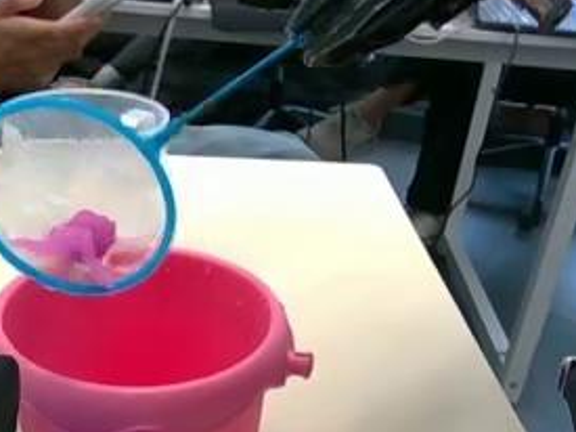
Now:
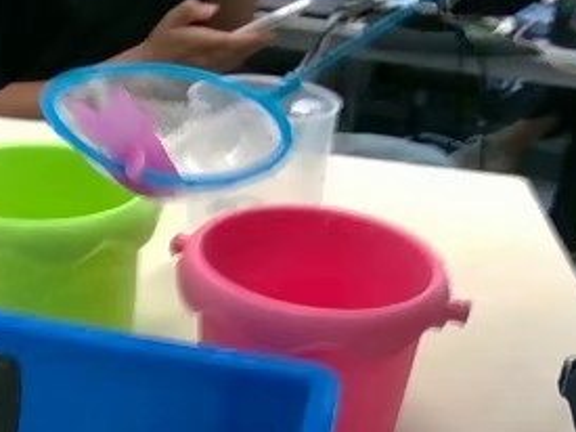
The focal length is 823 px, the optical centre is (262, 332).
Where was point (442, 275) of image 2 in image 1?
[282, 322]
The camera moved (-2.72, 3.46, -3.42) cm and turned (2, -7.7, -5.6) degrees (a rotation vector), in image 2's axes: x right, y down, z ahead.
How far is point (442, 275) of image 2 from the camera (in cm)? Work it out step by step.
Same point in image 1: (282, 322)
Lens distortion: small
Without the rotation = (282, 322) rotated by (-2, 7.7, 5.6) degrees = (393, 358)
Shift in y = 358 - 275 = 83 px
Pixels from centre = 358 - 332 = 26 px
Depth = (focal length * move down - pixels from centre * move ahead) / shift = (823 * 3.46 - 26 * (-3.42)) / 83 = (2847.58 - (-88.92)) / 83 = 2936.5 / 83 = 35.4 cm
